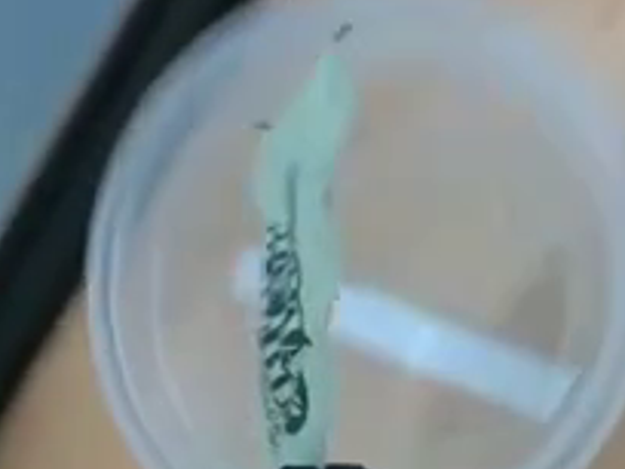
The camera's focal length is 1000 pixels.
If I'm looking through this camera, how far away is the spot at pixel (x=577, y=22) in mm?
236 millimeters
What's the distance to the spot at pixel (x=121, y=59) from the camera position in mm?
268 millimeters
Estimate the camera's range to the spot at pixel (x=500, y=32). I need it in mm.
186 millimeters
